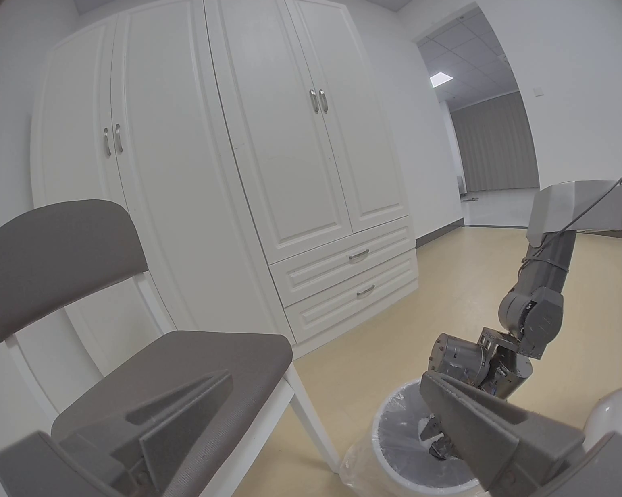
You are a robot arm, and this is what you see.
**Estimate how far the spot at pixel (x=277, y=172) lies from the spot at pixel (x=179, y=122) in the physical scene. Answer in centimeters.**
40.3

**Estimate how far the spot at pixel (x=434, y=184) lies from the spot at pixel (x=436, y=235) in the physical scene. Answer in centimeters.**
54.9

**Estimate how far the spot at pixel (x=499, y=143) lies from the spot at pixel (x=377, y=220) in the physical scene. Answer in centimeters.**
680.2

